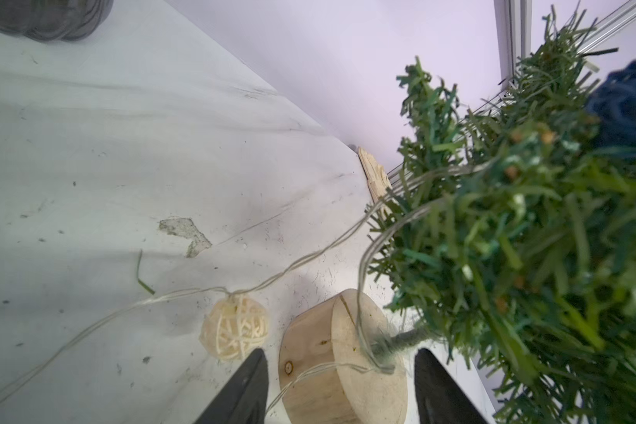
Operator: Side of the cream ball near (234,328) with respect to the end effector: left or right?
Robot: left
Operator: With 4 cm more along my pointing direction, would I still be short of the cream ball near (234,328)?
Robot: no
